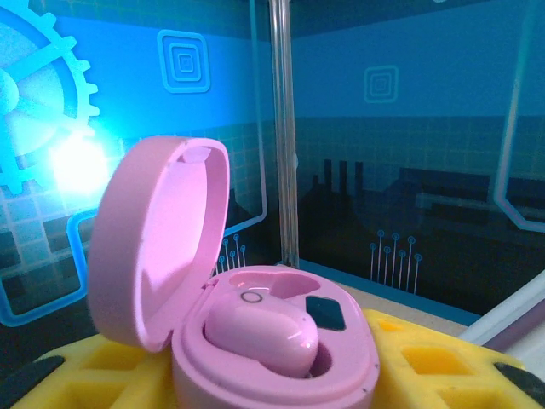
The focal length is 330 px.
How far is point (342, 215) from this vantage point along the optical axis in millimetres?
861

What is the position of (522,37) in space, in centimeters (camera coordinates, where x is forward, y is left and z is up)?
(54.1, -41.2, 27.4)

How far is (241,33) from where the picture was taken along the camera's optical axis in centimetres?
75.5

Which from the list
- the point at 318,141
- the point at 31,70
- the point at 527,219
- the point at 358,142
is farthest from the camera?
the point at 318,141

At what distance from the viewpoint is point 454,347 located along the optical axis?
0.065 m

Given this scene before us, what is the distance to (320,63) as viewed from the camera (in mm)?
784

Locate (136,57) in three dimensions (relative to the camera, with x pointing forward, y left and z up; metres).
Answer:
(0.588, 0.243, 0.262)

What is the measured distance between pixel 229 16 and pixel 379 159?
1.514 ft

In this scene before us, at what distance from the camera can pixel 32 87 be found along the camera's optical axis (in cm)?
48.2

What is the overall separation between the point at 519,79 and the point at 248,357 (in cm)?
69.9

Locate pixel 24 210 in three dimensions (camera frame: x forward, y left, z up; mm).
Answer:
(495, 375, -10)

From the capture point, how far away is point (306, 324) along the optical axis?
0.061 metres

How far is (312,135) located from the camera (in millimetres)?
855

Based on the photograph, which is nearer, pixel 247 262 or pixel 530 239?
pixel 530 239

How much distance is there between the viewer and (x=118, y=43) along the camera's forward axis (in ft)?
1.846

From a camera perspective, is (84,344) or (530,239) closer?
(84,344)

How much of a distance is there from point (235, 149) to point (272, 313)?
29.74 inches

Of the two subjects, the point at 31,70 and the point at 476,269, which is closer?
the point at 31,70

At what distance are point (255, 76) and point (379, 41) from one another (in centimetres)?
29.3

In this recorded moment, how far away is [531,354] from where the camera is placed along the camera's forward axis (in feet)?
0.491

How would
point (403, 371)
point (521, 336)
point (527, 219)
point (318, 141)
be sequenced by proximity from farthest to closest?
point (318, 141) > point (527, 219) > point (521, 336) > point (403, 371)

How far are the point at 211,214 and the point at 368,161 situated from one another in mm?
728

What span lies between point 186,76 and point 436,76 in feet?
1.614
